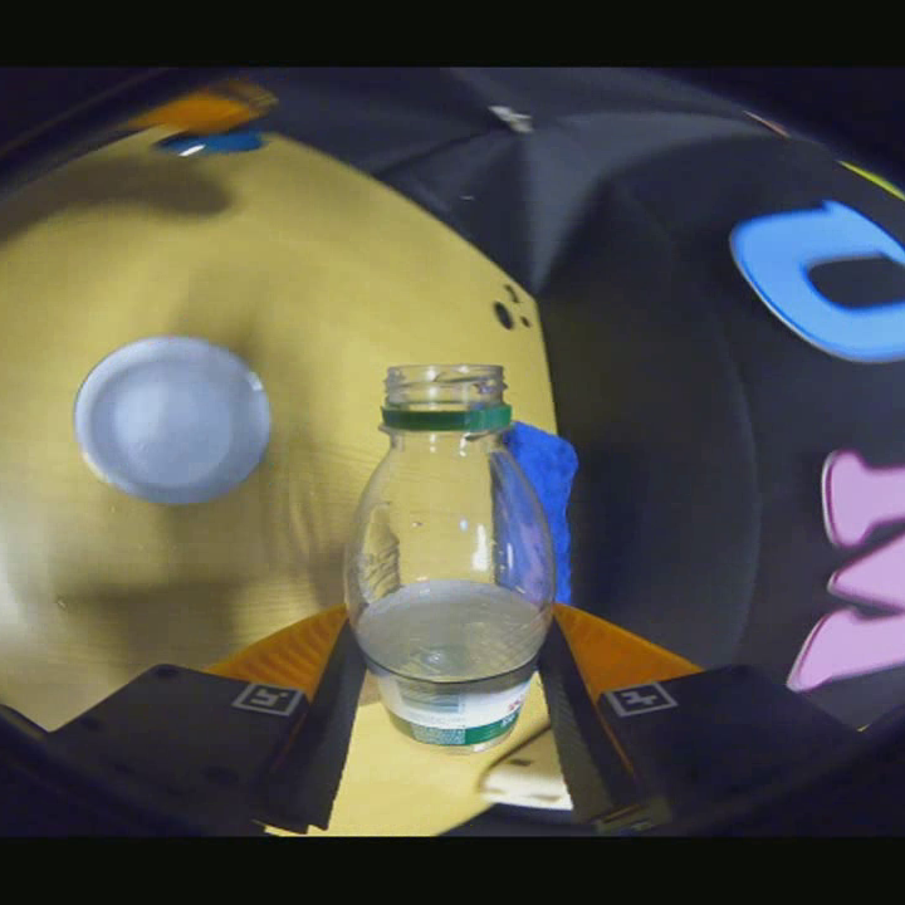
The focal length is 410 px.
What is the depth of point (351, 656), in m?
0.11
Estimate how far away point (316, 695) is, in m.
0.08
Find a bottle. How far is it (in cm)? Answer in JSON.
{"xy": [450, 553], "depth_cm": 9.9}
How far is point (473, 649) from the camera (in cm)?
10.1
